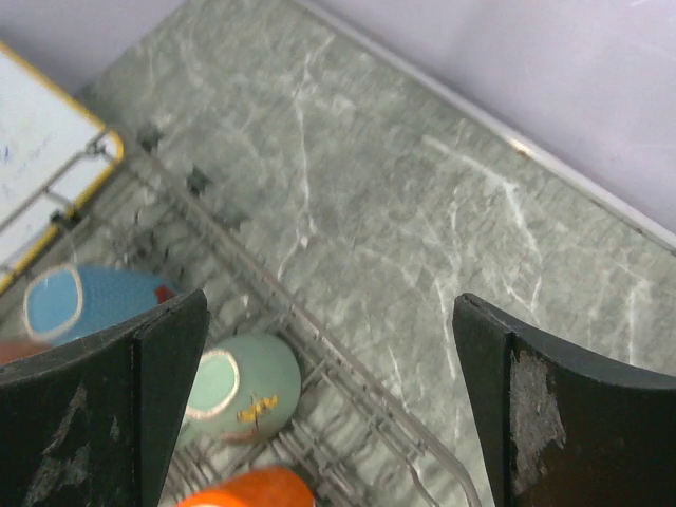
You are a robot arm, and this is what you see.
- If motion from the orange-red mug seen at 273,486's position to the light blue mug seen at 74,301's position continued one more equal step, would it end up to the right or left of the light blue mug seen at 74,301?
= left
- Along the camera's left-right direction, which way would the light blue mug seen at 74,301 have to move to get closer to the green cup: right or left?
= right
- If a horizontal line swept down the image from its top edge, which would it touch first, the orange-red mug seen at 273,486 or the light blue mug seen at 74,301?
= the light blue mug
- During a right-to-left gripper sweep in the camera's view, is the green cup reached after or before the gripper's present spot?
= after
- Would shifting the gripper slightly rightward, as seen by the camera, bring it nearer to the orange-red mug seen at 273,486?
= no
